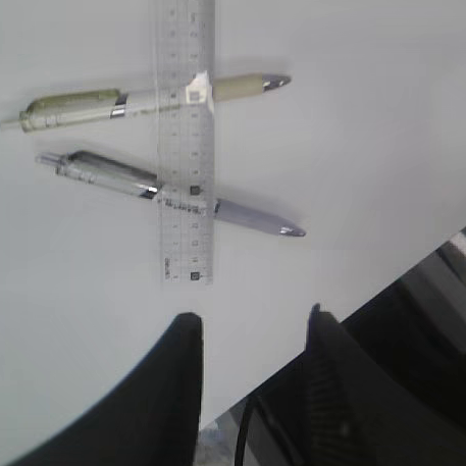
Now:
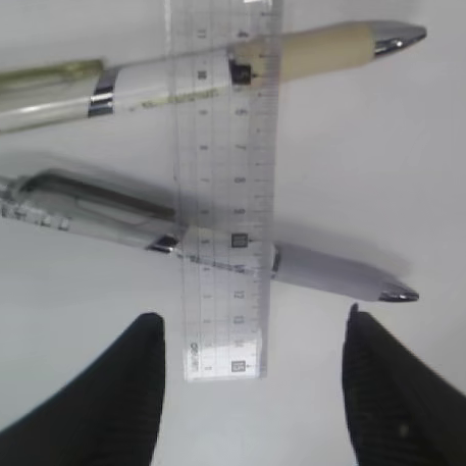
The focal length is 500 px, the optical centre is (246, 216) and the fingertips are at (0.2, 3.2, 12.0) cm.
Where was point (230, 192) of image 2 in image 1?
[189, 160]
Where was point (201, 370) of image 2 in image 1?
[171, 278]
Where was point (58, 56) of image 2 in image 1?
[94, 87]
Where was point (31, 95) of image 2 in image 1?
[79, 105]
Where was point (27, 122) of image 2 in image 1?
[77, 120]
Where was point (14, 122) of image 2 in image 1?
[70, 120]
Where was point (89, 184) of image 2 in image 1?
[106, 157]
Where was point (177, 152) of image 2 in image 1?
[159, 137]
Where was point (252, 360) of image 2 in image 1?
[203, 272]
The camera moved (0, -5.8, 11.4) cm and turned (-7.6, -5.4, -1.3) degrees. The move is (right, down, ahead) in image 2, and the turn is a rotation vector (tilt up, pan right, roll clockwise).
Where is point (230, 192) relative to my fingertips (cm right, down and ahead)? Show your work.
Match in image 1: (189, 160)
Lens distortion: small
Corrected for the turn = (189, 160) rotated by (7.6, 5.4, 1.3) degrees = (238, 91)
Parallax in y = 91 - 192 = -101 px
Pixels from centre = 91 - 216 = -125 px
Depth = (focal length * move down - pixels from centre * move ahead) / parallax = (500 * (-5.8) - (-125) * 11.4) / (-101) = (-2900 - (-1425)) / (-101) = -1475 / (-101) = 14.6 cm
Right of the camera = (x - centre x) * depth / focal length = (230 - 246) * 14.6 / 500 = -0.5 cm
Down from the camera = (y - centre y) * depth / focal length = (192 - 216) * 14.6 / 500 = -0.7 cm
From the fingertips = (right, down, depth) - fingertips = (-0.5, -0.7, 14.6) - (0.2, 3.2, 12.0) = (-0.7, -3.9, 2.6) cm
Between the fingers? no
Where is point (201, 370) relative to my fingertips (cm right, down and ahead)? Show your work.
Match in image 1: (171, 278)
Lens distortion: small
Corrected for the turn = (171, 278) rotated by (7.6, 5.4, 1.3) degrees = (218, 210)
Parallax in y = 210 - 370 = -160 px
Pixels from centre = 210 - 216 = -6 px
Depth = (focal length * move down - pixels from centre * move ahead) / parallax = (500 * (-5.8) - (-6) * 11.4) / (-160) = (-2900 - (-68.4)) / (-160) = -2831.6 / (-160) = 17.7 cm
Right of the camera = (x - centre x) * depth / focal length = (201 - 246) * 17.7 / 500 = -1.6 cm
Down from the camera = (y - centre y) * depth / focal length = (370 - 216) * 17.7 / 500 = 5.5 cm
From the fingertips = (right, down, depth) - fingertips = (-1.6, 5.5, 17.7) - (0.2, 3.2, 12.0) = (-1.8, 2.3, 5.7) cm
Between the fingers? no
